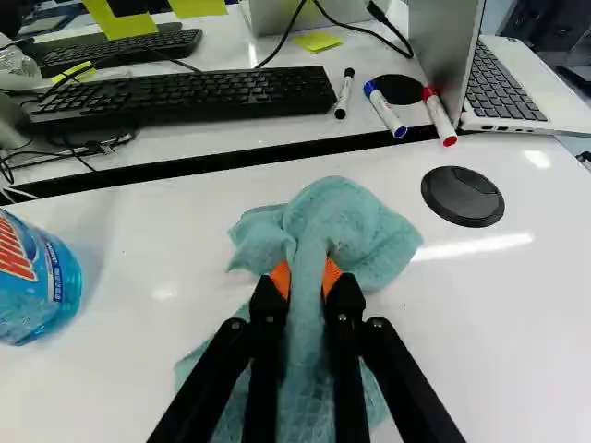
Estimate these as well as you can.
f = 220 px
Of the spot at pixel 502,336 and the spot at pixel 428,57, is the latter farther from the camera? (yes/no)
Yes
Compute the depth of the spot at pixel 112,398 in camera coordinates. Tell me briefly.
It's roughly 0.163 metres from the lens.
From where this photo was taken, how far away is the spot at pixel 301,175? Tell me briefly.
0.276 metres.
how much deeper in the frame is the spot at pixel 443,143 than the spot at pixel 80,392
Tell me briefly.
0.121 metres behind.
The spot at pixel 379,307 is how far from the camera? Tell me briefly.
The camera is 0.195 metres from the spot at pixel 379,307.
Calculate the distance from the spot at pixel 443,143 to the spot at pixel 112,398. Tell me briefly.
I'd say 0.425 metres.
